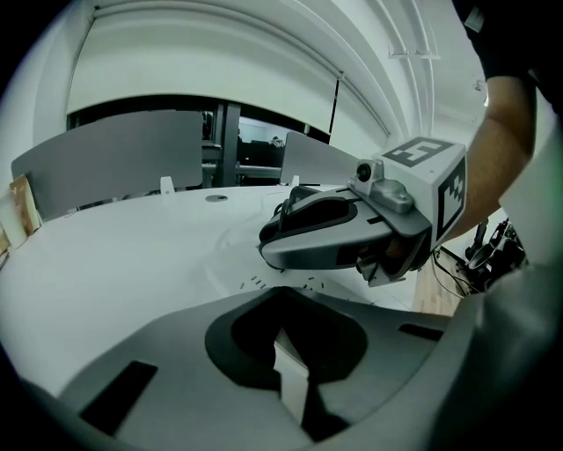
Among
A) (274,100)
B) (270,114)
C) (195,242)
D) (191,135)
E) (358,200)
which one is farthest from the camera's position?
(270,114)

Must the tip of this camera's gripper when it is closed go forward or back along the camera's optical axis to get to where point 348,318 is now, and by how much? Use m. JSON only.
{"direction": "back", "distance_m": 0.054}

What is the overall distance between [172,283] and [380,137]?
270.2 centimetres

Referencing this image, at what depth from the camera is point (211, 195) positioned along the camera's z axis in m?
0.39

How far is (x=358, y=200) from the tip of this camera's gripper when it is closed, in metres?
0.10

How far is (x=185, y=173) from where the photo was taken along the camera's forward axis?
356 millimetres

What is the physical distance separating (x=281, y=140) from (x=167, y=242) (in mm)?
993

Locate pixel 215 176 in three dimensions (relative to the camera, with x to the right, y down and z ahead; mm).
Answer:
(-408, -295, 751)

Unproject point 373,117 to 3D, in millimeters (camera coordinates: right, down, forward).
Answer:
(1240, -1427, 1274)

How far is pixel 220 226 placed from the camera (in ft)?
0.80

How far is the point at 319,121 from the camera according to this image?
2.889ft

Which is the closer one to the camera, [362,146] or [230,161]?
[230,161]

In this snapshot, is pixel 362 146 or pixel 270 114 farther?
pixel 362 146

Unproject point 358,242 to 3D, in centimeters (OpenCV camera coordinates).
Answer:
(5.1, 1.2, 8.0)

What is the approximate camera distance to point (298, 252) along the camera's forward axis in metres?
0.09

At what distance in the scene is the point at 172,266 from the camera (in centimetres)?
14.5

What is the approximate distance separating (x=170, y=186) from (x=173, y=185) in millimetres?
12

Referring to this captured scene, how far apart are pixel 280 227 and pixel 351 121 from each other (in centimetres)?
161.2

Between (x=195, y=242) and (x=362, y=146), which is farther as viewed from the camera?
(x=362, y=146)

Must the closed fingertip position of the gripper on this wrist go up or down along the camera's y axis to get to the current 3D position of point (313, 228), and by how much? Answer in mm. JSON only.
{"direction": "up", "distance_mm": 50}

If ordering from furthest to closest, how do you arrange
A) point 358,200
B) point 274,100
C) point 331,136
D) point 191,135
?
point 331,136
point 274,100
point 191,135
point 358,200

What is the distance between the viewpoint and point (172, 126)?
0.878 ft

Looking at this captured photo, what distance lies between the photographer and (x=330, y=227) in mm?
96

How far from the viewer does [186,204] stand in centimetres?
30.7

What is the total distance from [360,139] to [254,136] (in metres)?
1.31

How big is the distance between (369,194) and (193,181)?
47.5 cm

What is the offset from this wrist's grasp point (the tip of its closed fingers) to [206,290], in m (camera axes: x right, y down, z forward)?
(-0.092, 0.021, 0.019)
